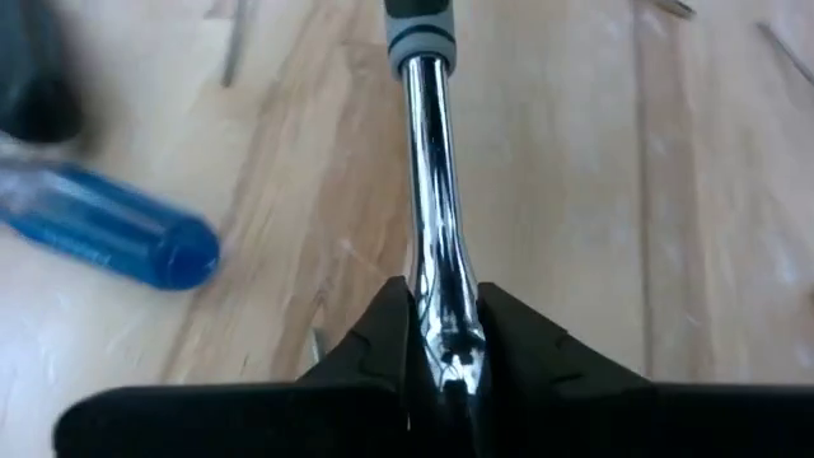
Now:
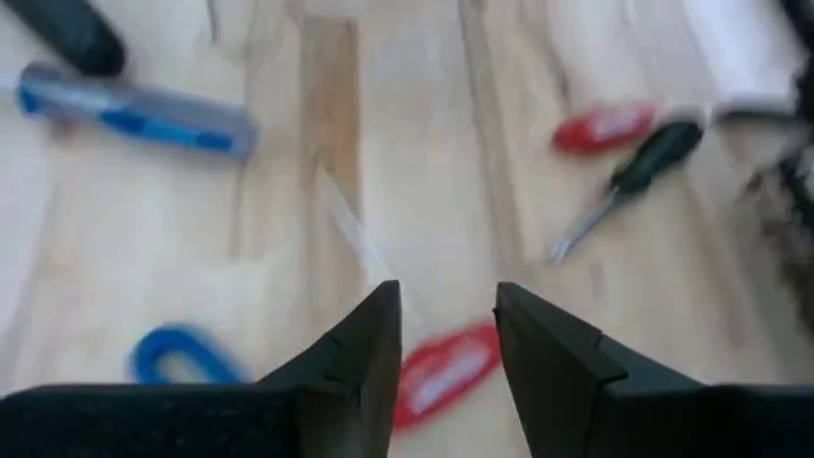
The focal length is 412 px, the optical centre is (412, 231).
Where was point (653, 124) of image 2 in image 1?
out of view
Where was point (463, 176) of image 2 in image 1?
hidden
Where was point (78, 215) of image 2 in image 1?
out of view
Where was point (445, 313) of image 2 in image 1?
out of view
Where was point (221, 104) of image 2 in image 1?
[203, 189]
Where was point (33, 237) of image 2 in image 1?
out of view
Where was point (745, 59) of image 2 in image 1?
out of view
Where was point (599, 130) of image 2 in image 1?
out of view
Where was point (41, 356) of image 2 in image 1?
out of view
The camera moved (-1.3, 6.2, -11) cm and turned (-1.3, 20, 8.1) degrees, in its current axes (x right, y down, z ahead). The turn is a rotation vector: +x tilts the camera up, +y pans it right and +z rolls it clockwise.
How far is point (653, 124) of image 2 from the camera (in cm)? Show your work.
In image 1: out of view, so can't triangulate
Depth ≈ 27.9 cm
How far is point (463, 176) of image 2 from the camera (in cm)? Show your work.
In image 1: hidden, so can't triangulate
Depth ≈ 22.9 cm
